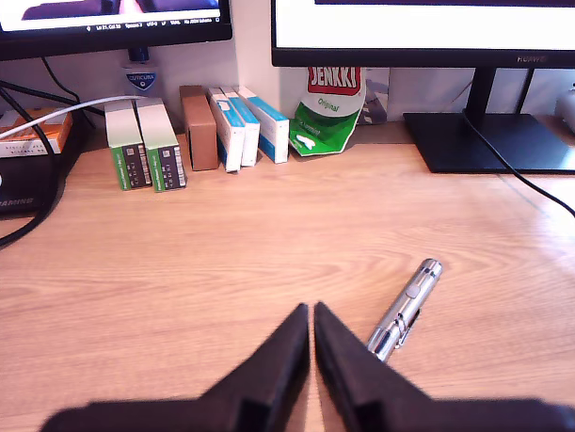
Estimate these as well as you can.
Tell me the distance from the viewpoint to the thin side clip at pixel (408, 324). Estimated at 0.285 m.
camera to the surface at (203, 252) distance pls Approximately 0.362 m.
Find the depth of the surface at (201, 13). Maybe 0.486 m.
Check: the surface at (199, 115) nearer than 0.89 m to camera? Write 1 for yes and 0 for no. 1
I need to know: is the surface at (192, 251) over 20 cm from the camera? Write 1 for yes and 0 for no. 1
